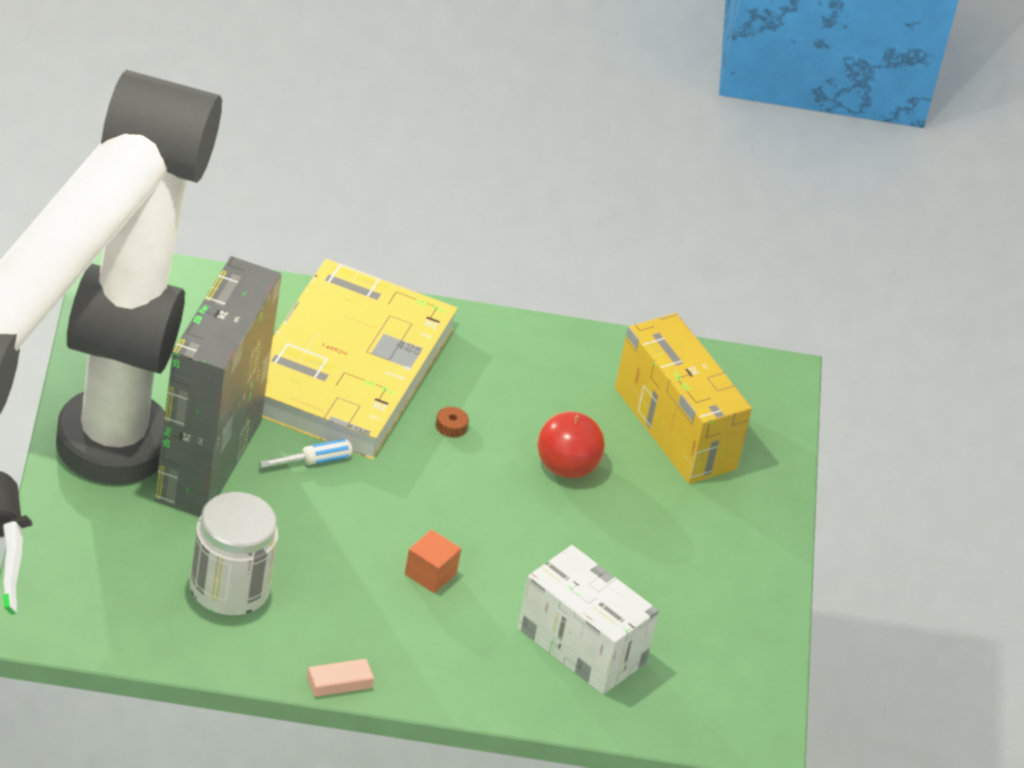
From this vantage point, how far off is the gear? In m, please.
=> About 4.75 m from the camera.
How far is the block seen at (340, 677) from me, looking through this camera? In m, please.
=> It's roughly 4.45 m from the lens.
To pick up the book, how wide is it across? In m, please.
=> That'd be about 0.17 m.
how far away is the book from the camera in this shot
In m, please.
=> I'd estimate 4.77 m.
Could you estimate how far the screwdriver is from the camera? In m, please.
=> 4.68 m from the camera.
